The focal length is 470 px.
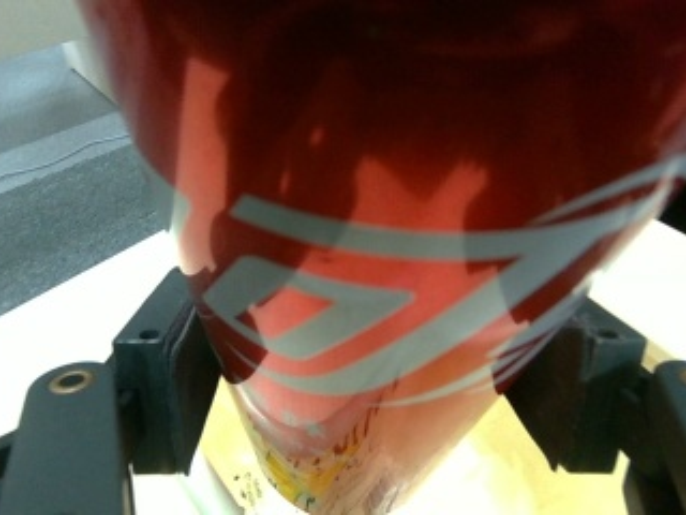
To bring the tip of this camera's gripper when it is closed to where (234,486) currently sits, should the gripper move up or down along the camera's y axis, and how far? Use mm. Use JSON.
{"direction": "down", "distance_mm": 116}

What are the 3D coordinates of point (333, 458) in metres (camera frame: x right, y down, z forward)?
(-0.002, 0.034, 0.078)

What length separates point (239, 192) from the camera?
4.3cm

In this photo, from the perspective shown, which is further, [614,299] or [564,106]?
[614,299]

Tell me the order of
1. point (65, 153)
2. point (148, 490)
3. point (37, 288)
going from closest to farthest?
1. point (148, 490)
2. point (37, 288)
3. point (65, 153)

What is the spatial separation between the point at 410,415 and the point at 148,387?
40 millimetres

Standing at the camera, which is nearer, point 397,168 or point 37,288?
point 397,168

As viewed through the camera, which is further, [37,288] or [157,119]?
[37,288]

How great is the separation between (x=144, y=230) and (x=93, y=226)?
0.143 m

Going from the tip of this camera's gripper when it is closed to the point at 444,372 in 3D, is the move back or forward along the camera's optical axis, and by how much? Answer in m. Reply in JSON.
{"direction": "back", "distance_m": 0.052}

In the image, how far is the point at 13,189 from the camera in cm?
130.5

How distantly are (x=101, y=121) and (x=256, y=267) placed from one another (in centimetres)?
178.3

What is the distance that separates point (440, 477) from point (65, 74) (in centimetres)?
204.0

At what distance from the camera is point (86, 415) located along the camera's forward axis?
59mm

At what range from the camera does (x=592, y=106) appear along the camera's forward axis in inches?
1.43

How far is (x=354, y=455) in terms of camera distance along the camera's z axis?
7.7cm

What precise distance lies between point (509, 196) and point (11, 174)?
1.671m

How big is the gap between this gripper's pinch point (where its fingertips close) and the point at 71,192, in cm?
145.5

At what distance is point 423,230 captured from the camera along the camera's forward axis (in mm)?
43

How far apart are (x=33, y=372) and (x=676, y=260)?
1.655 feet

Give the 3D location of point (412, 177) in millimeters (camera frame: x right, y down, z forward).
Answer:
(6, -7, 39)

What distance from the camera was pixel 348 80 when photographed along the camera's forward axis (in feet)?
0.113

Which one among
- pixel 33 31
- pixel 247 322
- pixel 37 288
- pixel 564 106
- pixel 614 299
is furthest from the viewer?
pixel 33 31

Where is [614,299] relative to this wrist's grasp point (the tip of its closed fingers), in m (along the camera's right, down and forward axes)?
(0.209, 0.025, 0.262)

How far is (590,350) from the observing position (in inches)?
2.87

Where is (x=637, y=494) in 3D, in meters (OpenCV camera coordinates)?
(0.043, 0.034, 0.069)

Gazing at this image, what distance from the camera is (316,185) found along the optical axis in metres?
0.041
